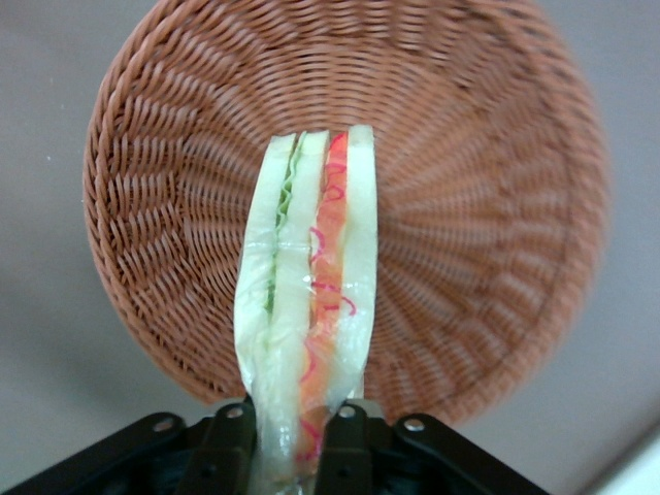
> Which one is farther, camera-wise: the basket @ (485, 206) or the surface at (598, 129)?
The basket @ (485, 206).
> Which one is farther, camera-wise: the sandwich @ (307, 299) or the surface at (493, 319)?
The surface at (493, 319).
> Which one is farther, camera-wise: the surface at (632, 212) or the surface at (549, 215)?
The surface at (632, 212).
